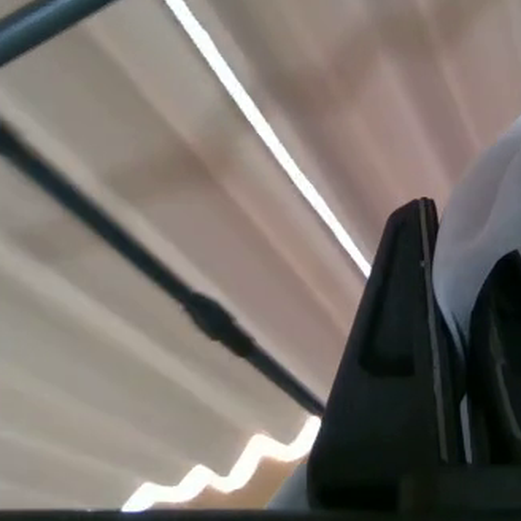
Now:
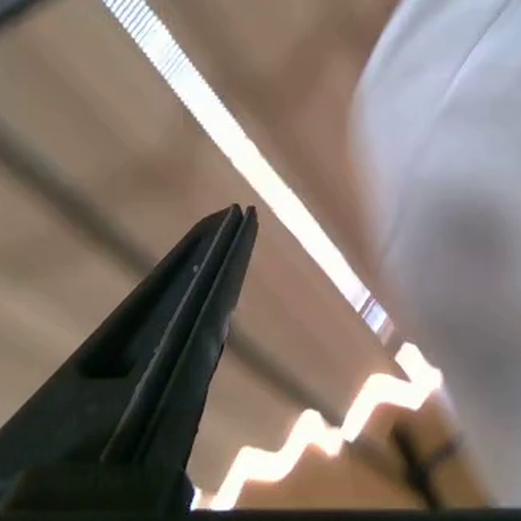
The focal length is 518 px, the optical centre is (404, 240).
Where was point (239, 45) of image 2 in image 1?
[280, 49]
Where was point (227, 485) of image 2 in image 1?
[241, 465]
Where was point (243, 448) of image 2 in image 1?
[259, 432]
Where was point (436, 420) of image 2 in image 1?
hidden
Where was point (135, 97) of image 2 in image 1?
[172, 96]
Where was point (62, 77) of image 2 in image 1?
[101, 73]
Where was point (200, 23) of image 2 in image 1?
[242, 25]
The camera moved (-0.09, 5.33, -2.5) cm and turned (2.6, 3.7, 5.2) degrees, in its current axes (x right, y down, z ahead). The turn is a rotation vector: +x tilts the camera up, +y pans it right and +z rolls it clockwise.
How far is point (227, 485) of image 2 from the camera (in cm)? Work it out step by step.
Same point in image 1: (241, 465)
Lens distortion: small
With the camera's turn undone = (241, 465) rotated by (-2.6, -3.7, -5.2) degrees = (223, 515)
Shift in y = 515 - 485 = 30 px
Pixels from centre = 515 - 240 = 275 px
Depth = (focal length * move down - pixels from centre * move ahead) / shift = (518 * 5.33 - 275 * (-2.5)) / 30 = (2760.94 - (-687.5)) / 30 = 3448.44 / 30 = 114.9 cm
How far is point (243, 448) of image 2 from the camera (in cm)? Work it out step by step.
Same point in image 1: (259, 432)
Lens distortion: small
With the camera's turn undone = (259, 432) rotated by (-2.6, -3.7, -5.2) degrees = (239, 478)
Shift in y = 478 - 448 = 30 px
Pixels from centre = 478 - 240 = 238 px
Depth = (focal length * move down - pixels from centre * move ahead) / shift = (518 * 5.33 - 238 * (-2.5)) / 30 = (2760.94 - (-595)) / 30 = 3355.94 / 30 = 111.9 cm
